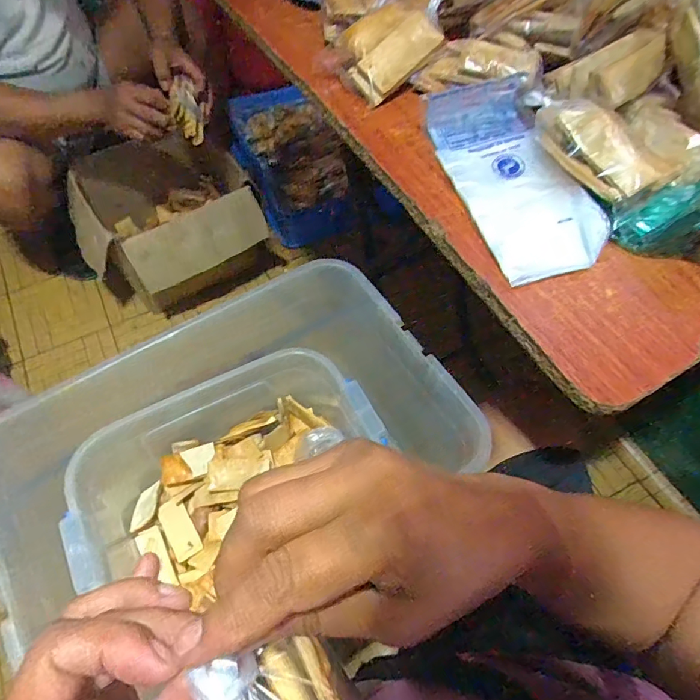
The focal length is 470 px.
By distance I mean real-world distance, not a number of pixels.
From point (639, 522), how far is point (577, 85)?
0.364 m

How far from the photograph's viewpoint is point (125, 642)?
0.518ft

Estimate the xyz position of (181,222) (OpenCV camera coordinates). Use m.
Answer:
(-0.346, -0.262, 0.967)

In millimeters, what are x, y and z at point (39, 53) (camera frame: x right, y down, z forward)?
(-623, -597, 946)

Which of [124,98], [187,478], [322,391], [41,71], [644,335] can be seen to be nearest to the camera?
[644,335]

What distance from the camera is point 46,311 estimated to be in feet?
3.845

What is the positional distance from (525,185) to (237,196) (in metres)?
0.713

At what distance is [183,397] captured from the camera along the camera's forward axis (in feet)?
1.954

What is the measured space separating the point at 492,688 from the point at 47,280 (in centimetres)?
131.2

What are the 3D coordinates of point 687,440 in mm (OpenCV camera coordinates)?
(526, 141, 734)

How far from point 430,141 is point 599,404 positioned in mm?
283

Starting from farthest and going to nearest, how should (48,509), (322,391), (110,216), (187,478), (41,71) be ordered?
1. (110,216)
2. (41,71)
3. (322,391)
4. (187,478)
5. (48,509)

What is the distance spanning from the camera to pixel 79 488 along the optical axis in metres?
0.513

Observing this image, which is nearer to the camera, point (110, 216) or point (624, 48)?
point (624, 48)

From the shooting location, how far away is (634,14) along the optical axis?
1.366 feet

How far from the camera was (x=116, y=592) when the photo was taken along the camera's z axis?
0.194m

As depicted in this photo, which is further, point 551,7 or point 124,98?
point 124,98

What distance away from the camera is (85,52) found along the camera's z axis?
1.007m

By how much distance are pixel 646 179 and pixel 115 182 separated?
3.727 feet

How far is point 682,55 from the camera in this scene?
0.374 meters

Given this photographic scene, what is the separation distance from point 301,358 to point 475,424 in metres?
0.225

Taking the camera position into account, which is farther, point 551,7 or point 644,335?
point 551,7

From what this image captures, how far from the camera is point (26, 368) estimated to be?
1.086 m
